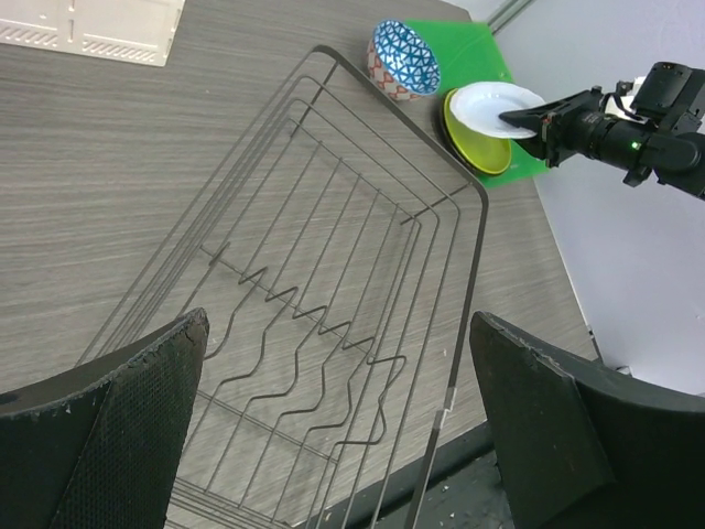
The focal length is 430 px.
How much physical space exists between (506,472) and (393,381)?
0.367 m

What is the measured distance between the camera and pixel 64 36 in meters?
0.369

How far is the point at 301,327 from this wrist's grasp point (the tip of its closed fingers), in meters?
0.292

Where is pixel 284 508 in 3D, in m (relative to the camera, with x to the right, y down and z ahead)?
(-0.060, 0.209, 0.372)

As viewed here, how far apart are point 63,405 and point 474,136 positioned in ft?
2.253

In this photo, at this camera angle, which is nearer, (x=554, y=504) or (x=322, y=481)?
(x=554, y=504)

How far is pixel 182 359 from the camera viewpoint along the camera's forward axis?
12.3 cm

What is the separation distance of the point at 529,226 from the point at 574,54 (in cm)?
34.2

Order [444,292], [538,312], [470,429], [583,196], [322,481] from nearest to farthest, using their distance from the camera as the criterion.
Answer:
[322,481]
[470,429]
[444,292]
[538,312]
[583,196]

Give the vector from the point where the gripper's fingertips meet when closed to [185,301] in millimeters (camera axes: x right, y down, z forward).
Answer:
(-144, 12, 229)

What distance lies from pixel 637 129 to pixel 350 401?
1.483 feet

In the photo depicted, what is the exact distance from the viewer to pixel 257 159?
461 mm

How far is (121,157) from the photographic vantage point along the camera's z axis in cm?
38.4

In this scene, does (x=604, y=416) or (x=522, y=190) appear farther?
(x=522, y=190)

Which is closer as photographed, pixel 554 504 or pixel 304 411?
pixel 554 504

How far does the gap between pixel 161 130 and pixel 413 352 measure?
0.356 meters

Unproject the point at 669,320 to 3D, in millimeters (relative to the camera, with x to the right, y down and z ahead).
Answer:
(525, 89, 712)

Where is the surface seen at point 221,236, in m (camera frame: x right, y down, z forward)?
(-0.127, -0.029, 0.416)

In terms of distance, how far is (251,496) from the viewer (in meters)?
0.360

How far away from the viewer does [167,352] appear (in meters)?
0.113

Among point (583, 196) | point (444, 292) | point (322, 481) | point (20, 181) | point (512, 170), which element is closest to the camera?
point (20, 181)

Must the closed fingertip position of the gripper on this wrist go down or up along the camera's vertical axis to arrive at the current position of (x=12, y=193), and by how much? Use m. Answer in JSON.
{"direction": "up", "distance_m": 0.075}

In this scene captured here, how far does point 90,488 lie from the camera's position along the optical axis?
7.8 cm

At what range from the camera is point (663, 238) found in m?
0.705

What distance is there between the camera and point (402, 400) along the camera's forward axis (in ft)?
1.563

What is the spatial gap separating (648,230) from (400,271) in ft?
1.581

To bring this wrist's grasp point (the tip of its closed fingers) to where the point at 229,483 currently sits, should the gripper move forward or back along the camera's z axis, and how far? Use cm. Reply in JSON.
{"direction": "forward", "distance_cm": 20.4}
